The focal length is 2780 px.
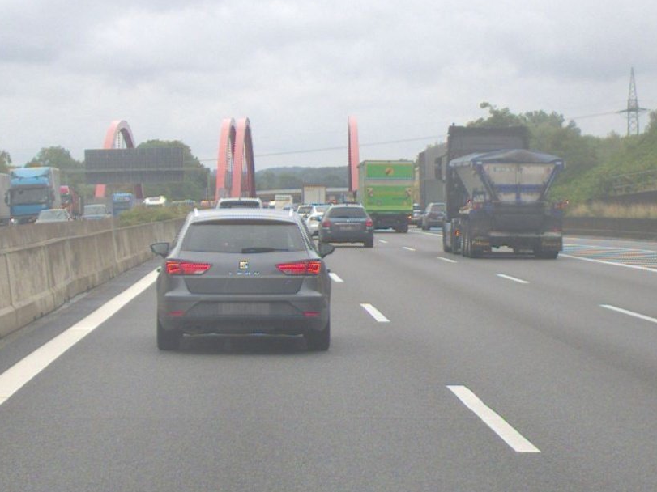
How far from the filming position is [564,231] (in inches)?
2902

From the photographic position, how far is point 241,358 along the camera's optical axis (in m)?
25.9

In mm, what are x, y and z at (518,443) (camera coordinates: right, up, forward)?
(1192, -1231, 17447)

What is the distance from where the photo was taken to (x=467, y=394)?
21.9 m

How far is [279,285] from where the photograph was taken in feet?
83.0

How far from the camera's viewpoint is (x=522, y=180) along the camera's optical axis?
73.4m

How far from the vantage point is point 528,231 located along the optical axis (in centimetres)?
7360

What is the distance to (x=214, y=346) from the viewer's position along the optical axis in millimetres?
28180

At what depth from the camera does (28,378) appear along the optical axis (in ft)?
76.7

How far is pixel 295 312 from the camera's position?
82.2ft

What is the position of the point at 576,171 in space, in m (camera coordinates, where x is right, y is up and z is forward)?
(6.54, 1.94, 73.46)
